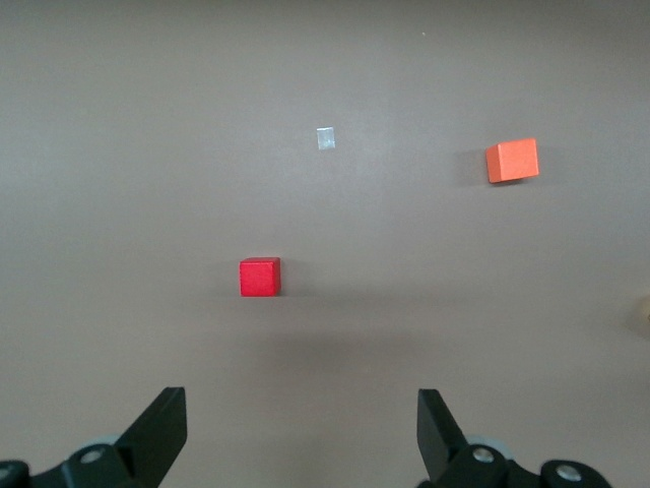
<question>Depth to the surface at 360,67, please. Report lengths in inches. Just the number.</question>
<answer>21.7</answer>
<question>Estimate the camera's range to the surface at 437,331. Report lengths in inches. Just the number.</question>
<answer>23.1</answer>
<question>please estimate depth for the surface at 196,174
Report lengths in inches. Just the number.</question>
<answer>22.8</answer>
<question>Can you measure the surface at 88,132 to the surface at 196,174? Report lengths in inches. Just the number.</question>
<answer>6.8</answer>
